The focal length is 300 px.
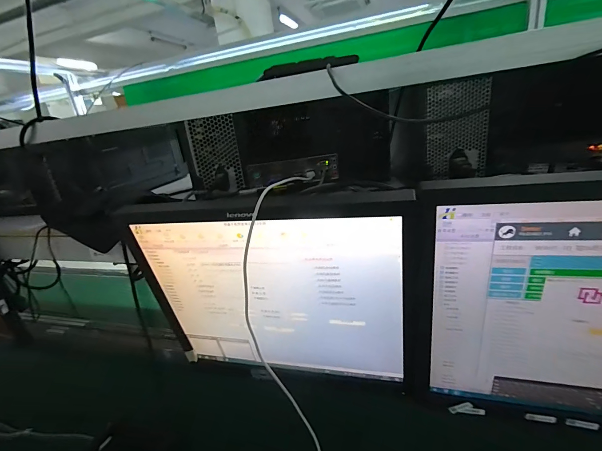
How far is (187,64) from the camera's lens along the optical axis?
58.79 inches

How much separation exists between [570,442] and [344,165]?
23.82 inches

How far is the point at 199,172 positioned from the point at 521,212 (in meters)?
0.458

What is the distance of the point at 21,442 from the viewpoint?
2.899 ft

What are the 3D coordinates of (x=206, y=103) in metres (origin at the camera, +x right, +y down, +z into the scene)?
(-0.101, -0.131, 0.324)

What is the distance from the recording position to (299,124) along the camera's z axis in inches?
20.11

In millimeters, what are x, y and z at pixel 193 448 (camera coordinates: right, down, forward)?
(-264, 548, 746)

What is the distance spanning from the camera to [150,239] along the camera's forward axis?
403 mm

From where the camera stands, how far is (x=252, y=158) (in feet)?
1.699

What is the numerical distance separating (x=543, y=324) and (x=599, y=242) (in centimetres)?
10.3

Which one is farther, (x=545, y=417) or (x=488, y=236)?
(x=545, y=417)

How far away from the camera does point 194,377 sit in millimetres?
830

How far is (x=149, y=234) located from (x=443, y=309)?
37.4 centimetres

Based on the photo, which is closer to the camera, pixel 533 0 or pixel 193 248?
pixel 193 248

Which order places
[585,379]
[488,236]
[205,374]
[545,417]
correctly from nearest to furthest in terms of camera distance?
[488,236]
[585,379]
[545,417]
[205,374]

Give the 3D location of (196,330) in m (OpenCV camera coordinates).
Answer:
(-0.168, 0.168, 0.486)

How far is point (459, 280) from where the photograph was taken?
325mm

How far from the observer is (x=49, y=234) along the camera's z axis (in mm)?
565

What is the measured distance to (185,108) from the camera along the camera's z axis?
0.331m

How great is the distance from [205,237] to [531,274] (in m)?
0.358

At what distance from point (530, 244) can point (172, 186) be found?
80.9 centimetres

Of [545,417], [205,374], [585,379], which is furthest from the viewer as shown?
[205,374]

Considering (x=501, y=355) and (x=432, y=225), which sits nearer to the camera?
(x=432, y=225)
